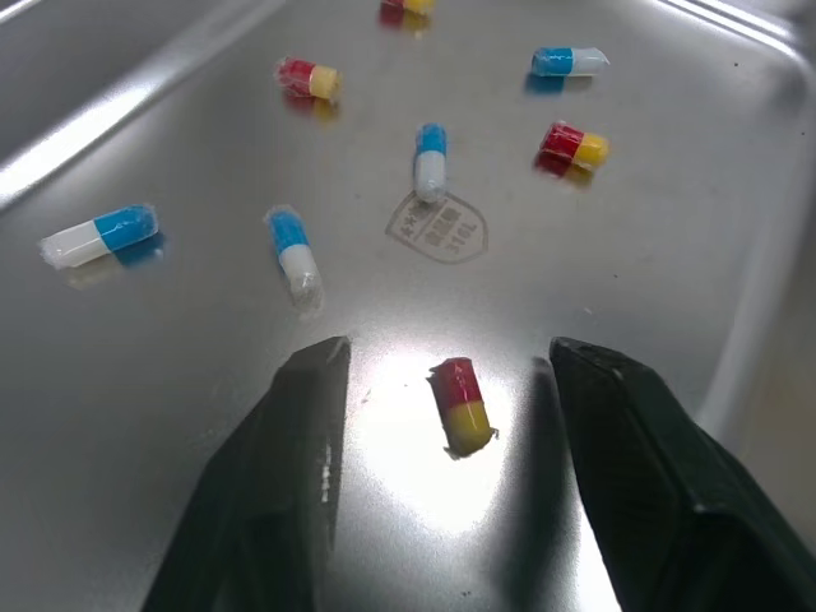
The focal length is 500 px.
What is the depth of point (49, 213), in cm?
11.6
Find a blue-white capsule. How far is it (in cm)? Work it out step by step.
Pixel: (72, 247)
Opposite edges: (45, 258), (155, 214)
Apparent span = √((155 − 45)² + (258 − 214)²) = 118 px
Physical span ≈ 2.4 cm
Distance from the camera = focal length × physical span / apparent span = 500 × 2.4 / 118 = 10.2 cm
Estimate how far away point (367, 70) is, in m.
0.147
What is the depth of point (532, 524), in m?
0.094
